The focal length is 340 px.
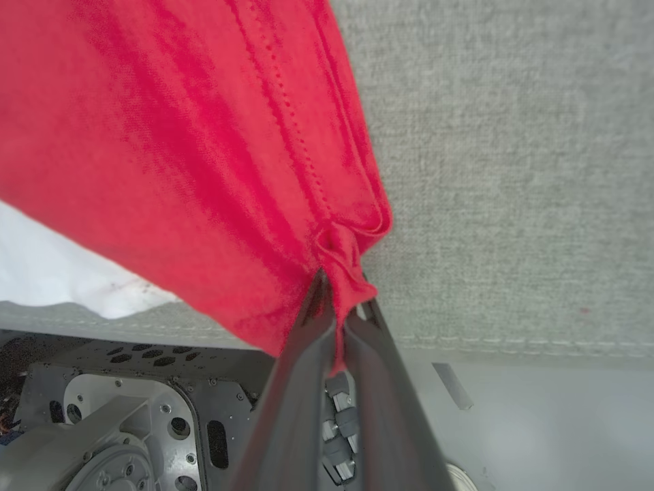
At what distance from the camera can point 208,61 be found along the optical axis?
9.2 centimetres

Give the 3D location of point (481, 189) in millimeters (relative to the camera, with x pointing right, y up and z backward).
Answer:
(44, 16, -96)

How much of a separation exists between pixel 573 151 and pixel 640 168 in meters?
0.019

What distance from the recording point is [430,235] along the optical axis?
10.4 cm

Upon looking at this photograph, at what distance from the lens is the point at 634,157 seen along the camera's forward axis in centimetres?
8.7

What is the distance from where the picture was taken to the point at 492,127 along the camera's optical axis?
87mm

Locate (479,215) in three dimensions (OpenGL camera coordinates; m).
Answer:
(0.045, 0.009, -0.099)

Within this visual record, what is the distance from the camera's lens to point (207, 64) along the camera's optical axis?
0.303ft

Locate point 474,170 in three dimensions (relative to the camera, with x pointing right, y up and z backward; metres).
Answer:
(0.041, 0.021, -0.094)

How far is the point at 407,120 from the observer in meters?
0.092

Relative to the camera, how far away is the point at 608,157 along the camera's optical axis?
0.088 m

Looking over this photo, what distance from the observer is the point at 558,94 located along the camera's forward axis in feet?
0.279

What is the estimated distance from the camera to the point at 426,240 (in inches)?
4.12
